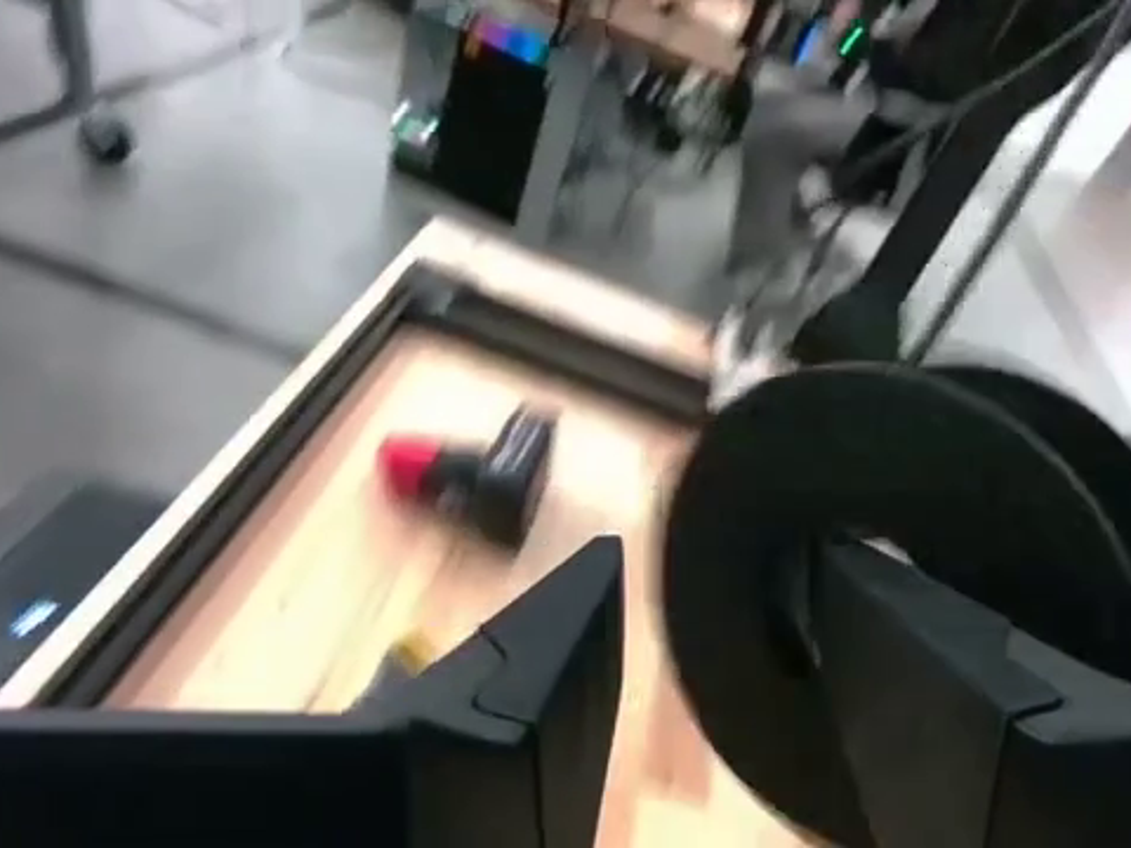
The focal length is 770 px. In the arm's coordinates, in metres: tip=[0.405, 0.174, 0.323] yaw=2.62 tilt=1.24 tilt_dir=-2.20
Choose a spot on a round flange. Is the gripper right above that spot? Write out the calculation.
Round flange: at (856, 446)
Going straight down, the gripper lands at: (718, 563)
Error right in the image ≈ 0.011 m
Error up in the image ≈ 0.004 m
Image right, in the arm's axes = (cos(yaw), sin(yaw)) = (cos(2.62), sin(2.62)) = (-0.867, 0.498)
Image up, in the arm's axes = (-sin(yaw), cos(yaw)) = (-0.498, -0.867)
Move = error right * image right + error up * image up = 0.011 * (-0.867, 0.498) + 0.004 * (-0.498, -0.867) = (-0.012, 0.002) m
Target = tip + move = (0.405, 0.174) + (-0.012, 0.002) = (0.393, 0.176) m
Length of the move = sqrt((-0.012)^2 + 0.002^2) = 0.012 m
Lined up (within 0.02 m)? 0.012 < 0.02, so yes
